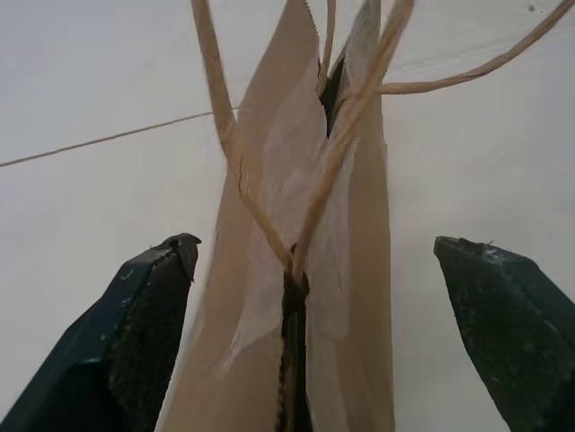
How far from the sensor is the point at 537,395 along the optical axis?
64mm

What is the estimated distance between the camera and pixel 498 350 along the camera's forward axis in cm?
7.4

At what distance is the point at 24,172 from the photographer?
26.6 cm

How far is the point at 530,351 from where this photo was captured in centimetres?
6.5

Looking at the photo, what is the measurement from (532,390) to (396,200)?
0.180 m

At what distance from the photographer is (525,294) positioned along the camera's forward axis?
67 millimetres

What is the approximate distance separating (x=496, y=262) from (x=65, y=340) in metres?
0.087

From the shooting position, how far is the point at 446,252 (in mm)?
97

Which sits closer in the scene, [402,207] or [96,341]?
[96,341]

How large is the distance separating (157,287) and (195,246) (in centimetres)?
3.1

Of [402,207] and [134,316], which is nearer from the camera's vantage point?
[134,316]

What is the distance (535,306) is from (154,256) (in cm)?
7.8

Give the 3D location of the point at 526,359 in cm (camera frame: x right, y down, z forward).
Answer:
(4.5, 2.6, 6.6)

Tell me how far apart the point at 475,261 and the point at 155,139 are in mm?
253

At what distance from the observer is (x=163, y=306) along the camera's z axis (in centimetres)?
7.8

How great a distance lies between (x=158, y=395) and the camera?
7.4 cm

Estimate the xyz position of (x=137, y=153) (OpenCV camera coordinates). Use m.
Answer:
(-0.115, -0.050, 0.270)

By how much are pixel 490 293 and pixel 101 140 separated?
29.2 cm

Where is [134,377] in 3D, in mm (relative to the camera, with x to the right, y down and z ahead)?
(-28, 29, 64)

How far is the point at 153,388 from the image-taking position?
0.072 metres
